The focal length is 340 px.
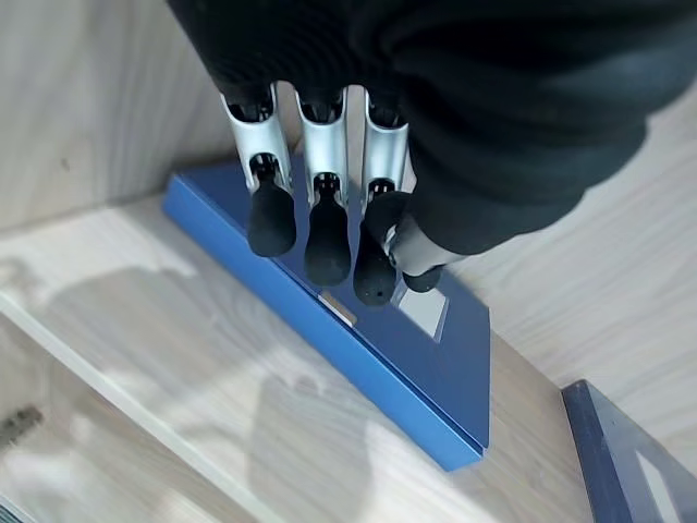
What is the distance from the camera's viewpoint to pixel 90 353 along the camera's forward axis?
0.167 m

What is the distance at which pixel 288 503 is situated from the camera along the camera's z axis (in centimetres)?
17.6

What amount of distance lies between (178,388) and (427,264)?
15.4 centimetres

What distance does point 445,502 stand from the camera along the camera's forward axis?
23.6 cm

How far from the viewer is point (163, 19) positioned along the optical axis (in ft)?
0.573

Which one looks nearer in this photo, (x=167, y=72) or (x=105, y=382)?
(x=105, y=382)

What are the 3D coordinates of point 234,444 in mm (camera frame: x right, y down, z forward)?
(-64, 86, 179)

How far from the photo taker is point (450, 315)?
1.152 ft

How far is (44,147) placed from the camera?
171 millimetres

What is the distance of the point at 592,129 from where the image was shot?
0.047m

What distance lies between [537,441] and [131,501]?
0.488 metres

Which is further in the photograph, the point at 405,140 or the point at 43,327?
the point at 43,327

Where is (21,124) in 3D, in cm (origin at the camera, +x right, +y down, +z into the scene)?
(-15.3, -7.1, 15.4)

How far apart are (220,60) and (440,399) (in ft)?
0.780

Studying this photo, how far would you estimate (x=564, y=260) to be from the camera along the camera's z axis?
39.8 cm

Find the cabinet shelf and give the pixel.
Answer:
(164, 361)

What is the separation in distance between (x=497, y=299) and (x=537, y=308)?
0.160 feet
